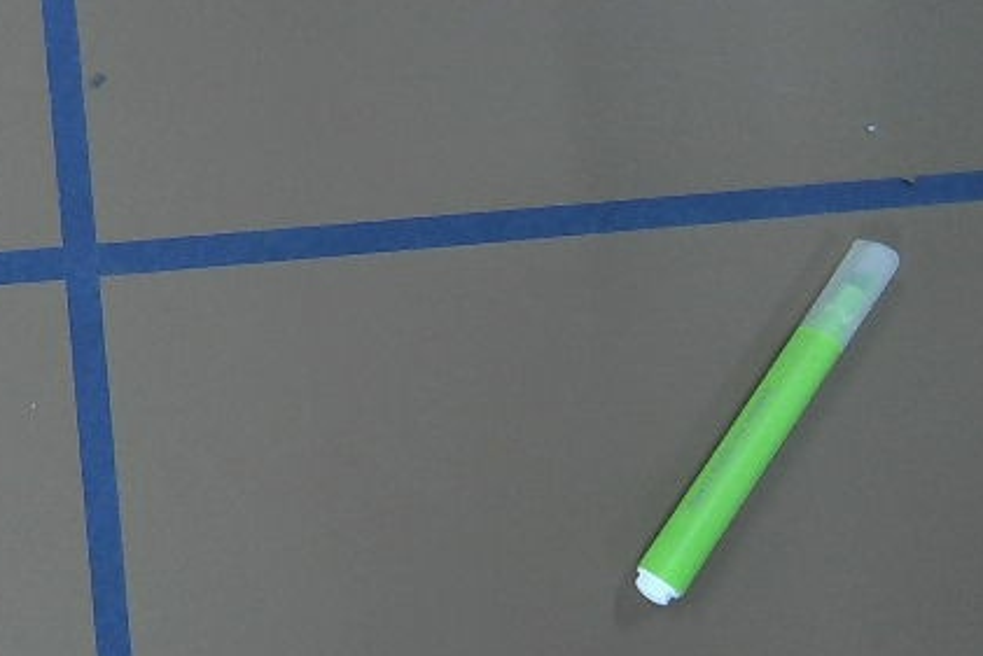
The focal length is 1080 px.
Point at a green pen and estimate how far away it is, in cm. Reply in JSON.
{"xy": [788, 386], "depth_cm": 33.8}
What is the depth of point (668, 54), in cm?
35.1
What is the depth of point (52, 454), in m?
0.327
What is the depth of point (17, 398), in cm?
32.6
